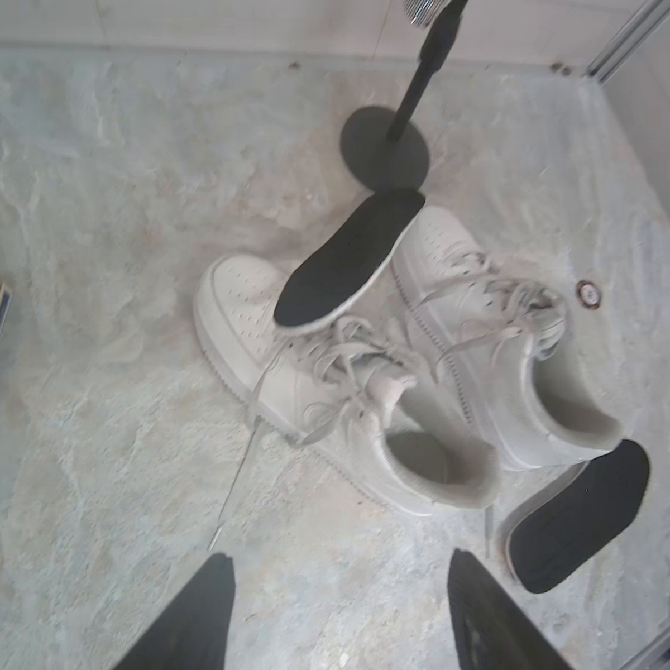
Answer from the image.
Query: As the wrist camera sees it, which direction, left or right, brings the gripper toward contact with the white shoe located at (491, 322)?
A) left
B) right
Result: B
Query: For a loop over y counting down from height-1 in top-left-origin pixel coordinates, which is reached first, the white shoe or the insole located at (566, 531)?
A) the insole
B) the white shoe
Result: A
Query: If you crop this photo a little at a time from the top edge, which of the insole or the white shoe gets cut off first?
A) the insole
B) the white shoe
Result: B
Query: Were the photo reflected across its horizontal midline, where would the insole end up, right or left?
A) left
B) right
Result: B
Query: Is the insole farther from the left or right edge of the photo?
A) left
B) right
Result: A
